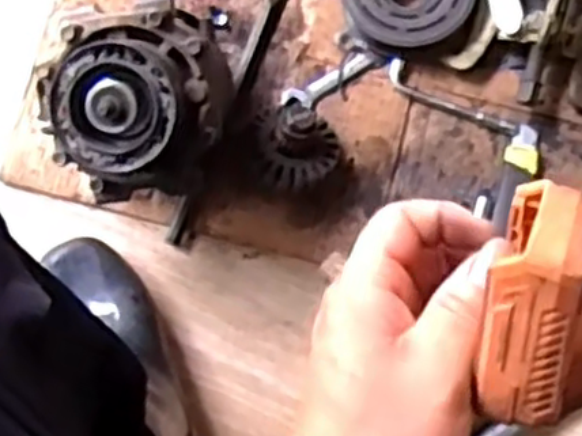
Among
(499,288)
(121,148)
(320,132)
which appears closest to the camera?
(499,288)

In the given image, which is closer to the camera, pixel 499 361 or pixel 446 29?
pixel 499 361

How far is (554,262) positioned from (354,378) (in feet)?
0.258

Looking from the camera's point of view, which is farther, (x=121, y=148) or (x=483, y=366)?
(x=121, y=148)

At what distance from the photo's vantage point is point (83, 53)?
0.613m

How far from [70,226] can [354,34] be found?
29.9 cm

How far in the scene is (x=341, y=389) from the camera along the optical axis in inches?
12.68

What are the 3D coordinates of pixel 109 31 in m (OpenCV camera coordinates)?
(-0.130, -0.133, 0.647)

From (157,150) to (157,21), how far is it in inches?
3.64

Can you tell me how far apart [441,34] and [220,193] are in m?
0.232

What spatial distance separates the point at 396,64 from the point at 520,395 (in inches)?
20.13

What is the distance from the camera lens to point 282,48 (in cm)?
81.0

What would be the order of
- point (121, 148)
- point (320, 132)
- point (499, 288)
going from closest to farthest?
point (499, 288) < point (121, 148) < point (320, 132)

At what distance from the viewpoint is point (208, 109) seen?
650 mm

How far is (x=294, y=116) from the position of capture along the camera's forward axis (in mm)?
731

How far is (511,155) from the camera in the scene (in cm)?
77.3

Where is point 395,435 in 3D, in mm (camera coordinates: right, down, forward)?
(35, 74, 314)

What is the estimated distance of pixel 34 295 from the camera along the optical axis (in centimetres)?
38.4

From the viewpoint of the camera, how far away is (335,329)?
1.084ft

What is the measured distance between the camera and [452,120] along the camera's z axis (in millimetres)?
793

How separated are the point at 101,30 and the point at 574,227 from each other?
0.423 meters

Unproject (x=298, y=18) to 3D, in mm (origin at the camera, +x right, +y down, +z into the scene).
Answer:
(7, -179, 816)
